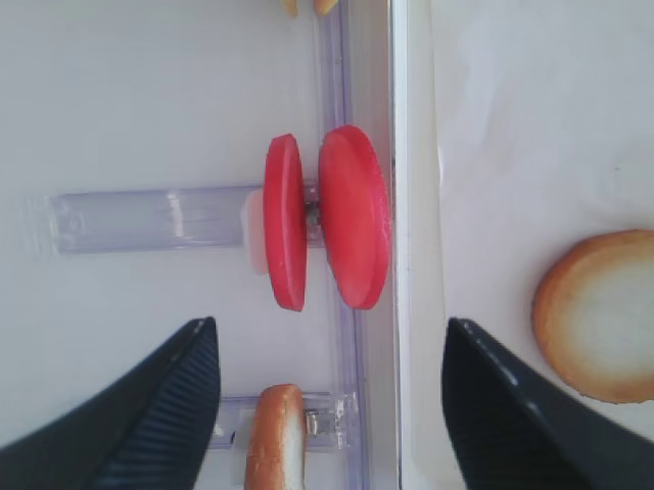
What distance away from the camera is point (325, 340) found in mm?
289

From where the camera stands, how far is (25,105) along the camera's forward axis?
0.880ft

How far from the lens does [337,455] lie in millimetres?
305

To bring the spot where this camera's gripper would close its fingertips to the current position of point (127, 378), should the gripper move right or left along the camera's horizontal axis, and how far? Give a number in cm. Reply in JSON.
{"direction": "left", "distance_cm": 3.6}

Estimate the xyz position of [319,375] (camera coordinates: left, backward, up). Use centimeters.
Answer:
(0.5, -29.4, -9.0)

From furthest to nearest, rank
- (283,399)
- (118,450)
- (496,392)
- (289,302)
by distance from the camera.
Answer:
(283,399)
(289,302)
(496,392)
(118,450)

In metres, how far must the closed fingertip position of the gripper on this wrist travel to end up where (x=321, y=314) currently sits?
0.167

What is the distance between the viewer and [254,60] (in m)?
0.258

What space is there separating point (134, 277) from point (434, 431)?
198mm

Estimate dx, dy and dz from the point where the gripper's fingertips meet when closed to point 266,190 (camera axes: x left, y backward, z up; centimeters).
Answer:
(2.5, -7.5, 4.0)

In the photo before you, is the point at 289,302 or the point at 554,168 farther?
the point at 554,168

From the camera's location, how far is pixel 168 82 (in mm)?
262

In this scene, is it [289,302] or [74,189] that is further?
[74,189]

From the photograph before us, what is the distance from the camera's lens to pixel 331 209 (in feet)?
0.706

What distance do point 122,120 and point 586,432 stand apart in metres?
0.258

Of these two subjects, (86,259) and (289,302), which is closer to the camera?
(289,302)

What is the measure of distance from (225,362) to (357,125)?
157mm

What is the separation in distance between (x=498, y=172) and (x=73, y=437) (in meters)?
0.238

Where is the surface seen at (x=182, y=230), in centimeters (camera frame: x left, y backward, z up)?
(8.1, -27.9, -0.4)

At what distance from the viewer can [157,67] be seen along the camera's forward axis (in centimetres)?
26.1

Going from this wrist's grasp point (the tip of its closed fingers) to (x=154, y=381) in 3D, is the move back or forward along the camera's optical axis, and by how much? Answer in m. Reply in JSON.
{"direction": "back", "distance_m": 0.034}

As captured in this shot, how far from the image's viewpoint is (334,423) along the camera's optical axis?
0.299 m

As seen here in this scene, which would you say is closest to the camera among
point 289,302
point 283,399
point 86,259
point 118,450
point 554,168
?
point 118,450

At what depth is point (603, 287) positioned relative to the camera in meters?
0.275

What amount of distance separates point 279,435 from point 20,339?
17.9 cm

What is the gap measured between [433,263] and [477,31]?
0.398 ft

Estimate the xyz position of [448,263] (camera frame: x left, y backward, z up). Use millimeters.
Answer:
(-66, -277, -23)
